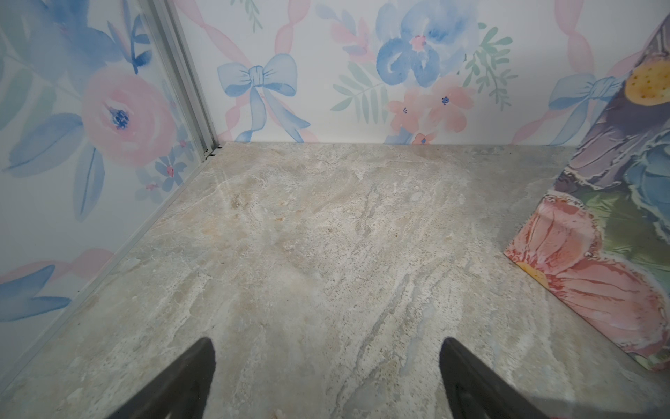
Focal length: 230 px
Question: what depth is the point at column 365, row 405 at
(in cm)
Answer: 15.2 cm

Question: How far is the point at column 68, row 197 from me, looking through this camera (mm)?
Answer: 262 mm

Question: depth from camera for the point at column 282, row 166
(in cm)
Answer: 37.4 cm

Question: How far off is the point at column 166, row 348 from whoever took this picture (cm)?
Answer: 18.2 cm

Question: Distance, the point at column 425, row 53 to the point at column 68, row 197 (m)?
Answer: 0.509 m

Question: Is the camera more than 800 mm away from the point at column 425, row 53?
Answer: no

